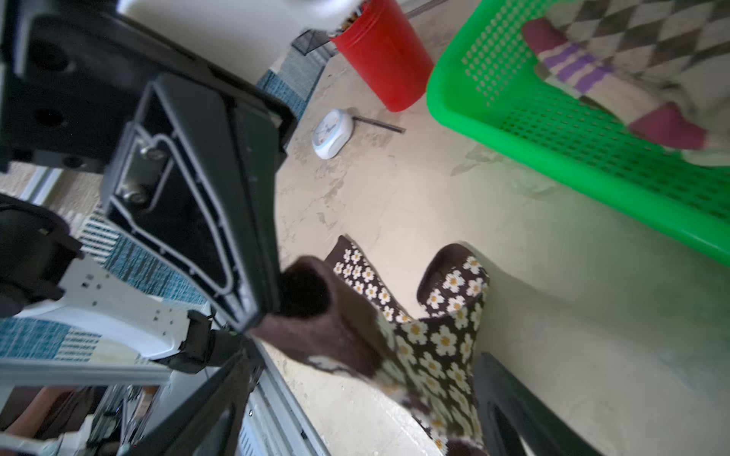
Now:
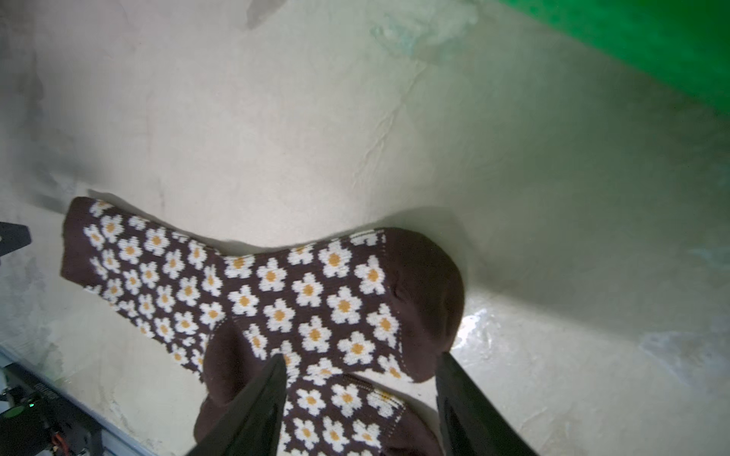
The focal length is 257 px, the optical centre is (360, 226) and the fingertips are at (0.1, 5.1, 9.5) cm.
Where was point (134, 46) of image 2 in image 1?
[395, 175]
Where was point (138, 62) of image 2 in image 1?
[394, 181]
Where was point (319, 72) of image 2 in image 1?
[478, 195]
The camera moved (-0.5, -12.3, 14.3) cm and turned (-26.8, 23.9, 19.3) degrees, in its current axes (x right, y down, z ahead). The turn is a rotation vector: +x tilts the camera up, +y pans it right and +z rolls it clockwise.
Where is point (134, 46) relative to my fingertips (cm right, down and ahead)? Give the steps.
Same point in image 1: (395, 175)
Lens distortion: small
Corrected for the turn = (395, 175) rotated by (26.8, -23.9, -19.3) degrees = (229, 27)
Parallax in x = 229 - 134 = 95 px
Pixels from centre = 229 - 360 = -131 px
Depth = (focal length * move right - pixels from centre * move ahead) / parallax = (257 * (-0.5) - (-131) * 14.3) / 95 = (-128.5 - (-1873.3)) / 95 = 1744.8 / 95 = 18.4 cm
Right of the camera: about -16.3 cm
Down from the camera: about -12.1 cm
Offset = (right, down, depth) - fingertips = (-16.3, -12.1, 18.4) - (0.1, 5.1, 9.5) = (-16.4, -17.2, 8.9) cm
Would closing now pinch that exact spot? no
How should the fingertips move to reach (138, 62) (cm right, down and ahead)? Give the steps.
Same point in image 1: (394, 181)
Lens distortion: small
Corrected for the turn = (394, 181) rotated by (26.8, -23.9, -19.3) degrees = (232, 37)
Parallax in x = 232 - 138 = 94 px
Pixels from centre = 232 - 360 = -128 px
Depth = (focal length * move right - pixels from centre * move ahead) / parallax = (257 * (-0.5) - (-128) * 14.3) / 94 = (-128.5 - (-1830.4)) / 94 = 1701.9 / 94 = 18.1 cm
Right of the camera: about -15.7 cm
Down from the camera: about -10.8 cm
Offset = (right, down, depth) - fingertips = (-15.7, -10.8, 18.1) - (0.1, 5.1, 9.5) = (-15.8, -15.9, 8.6) cm
Would closing now pinch that exact spot? no
